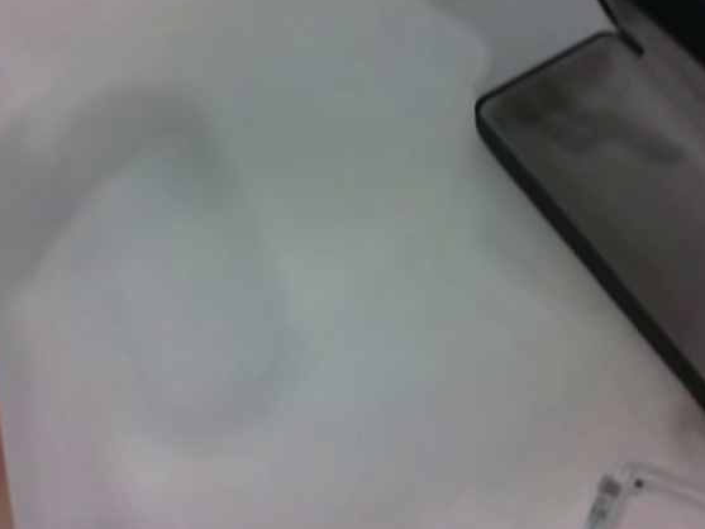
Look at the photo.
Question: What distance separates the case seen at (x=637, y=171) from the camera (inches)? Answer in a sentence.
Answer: The case seen at (x=637, y=171) appears at a camera distance of 11.6 in.

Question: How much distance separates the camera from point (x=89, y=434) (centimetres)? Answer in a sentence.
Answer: From the lens, point (x=89, y=434) is about 29.3 cm away.

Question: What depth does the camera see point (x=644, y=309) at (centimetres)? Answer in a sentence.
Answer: From the viewpoint of this photo, point (x=644, y=309) is 27.3 cm away.

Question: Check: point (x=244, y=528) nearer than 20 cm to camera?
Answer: no

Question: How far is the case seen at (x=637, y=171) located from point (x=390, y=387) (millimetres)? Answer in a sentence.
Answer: Measured point to point, the case seen at (x=637, y=171) and point (x=390, y=387) are 125 mm apart.

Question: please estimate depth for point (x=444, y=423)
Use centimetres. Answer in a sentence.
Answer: Point (x=444, y=423) has a depth from the camera of 27.5 cm.

